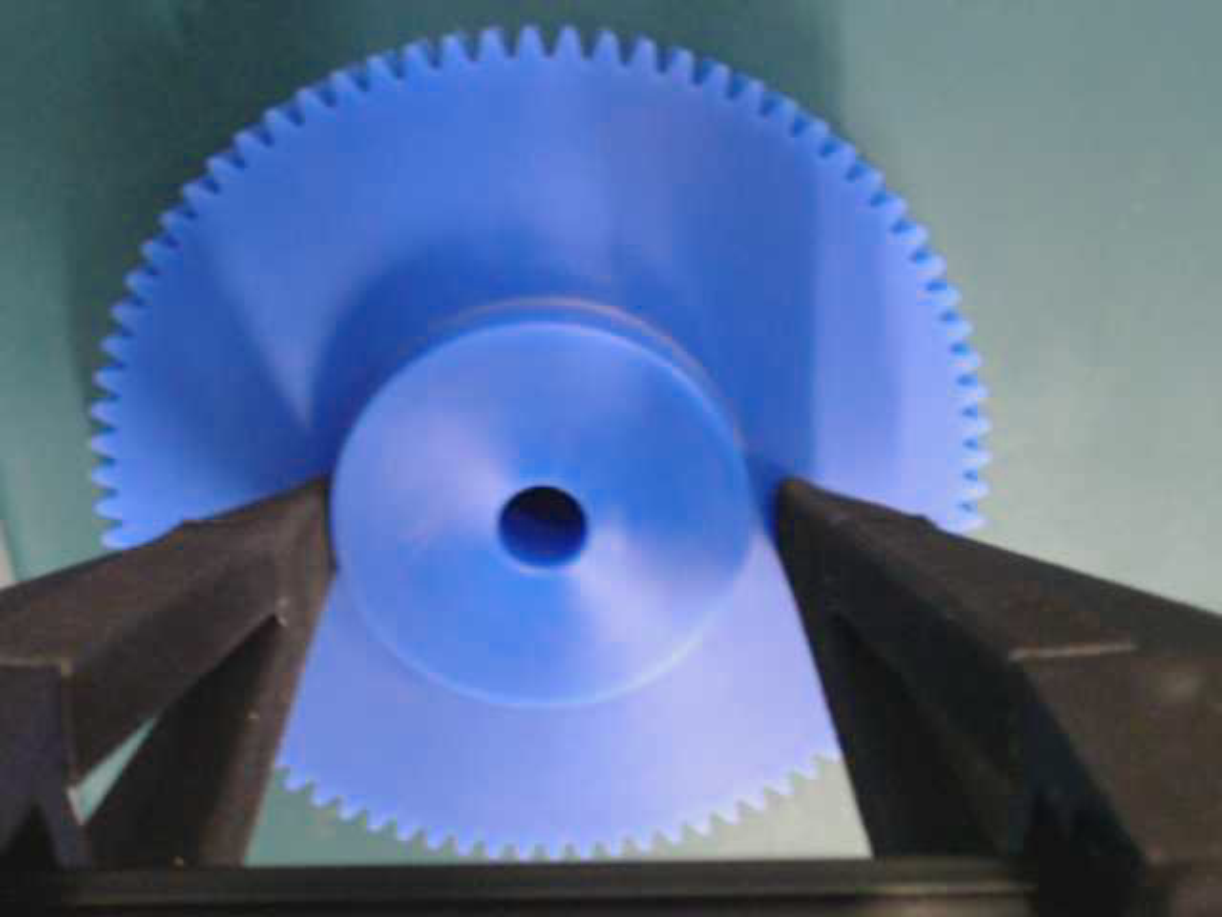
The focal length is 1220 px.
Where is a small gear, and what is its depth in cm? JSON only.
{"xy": [545, 526], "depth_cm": 17.0}
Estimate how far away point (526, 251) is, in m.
0.160
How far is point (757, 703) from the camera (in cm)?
18.3
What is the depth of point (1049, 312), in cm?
17.9
